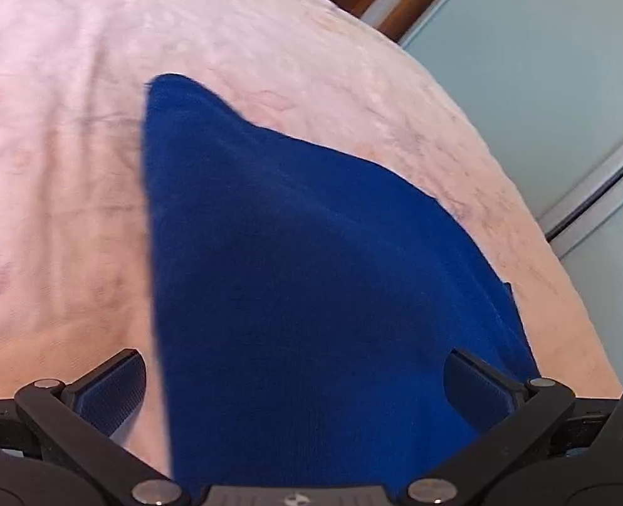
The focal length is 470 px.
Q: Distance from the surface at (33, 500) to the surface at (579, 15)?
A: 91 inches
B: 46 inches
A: B
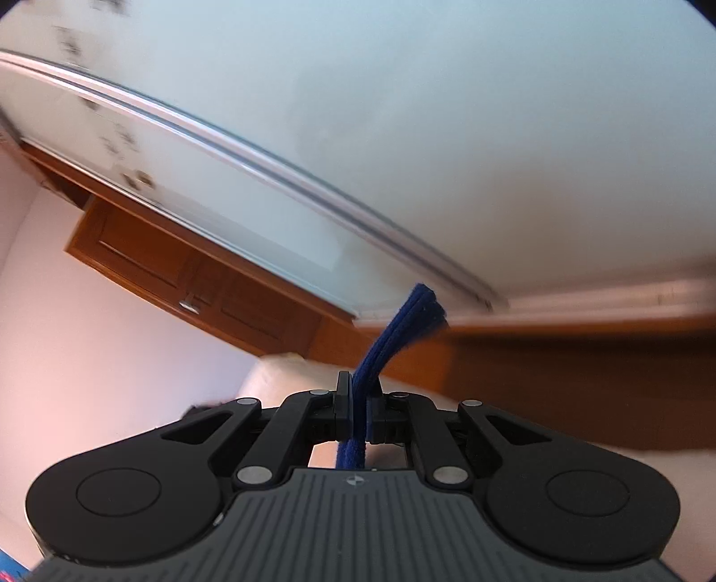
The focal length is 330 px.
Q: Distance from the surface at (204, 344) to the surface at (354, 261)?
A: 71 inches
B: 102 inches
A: A
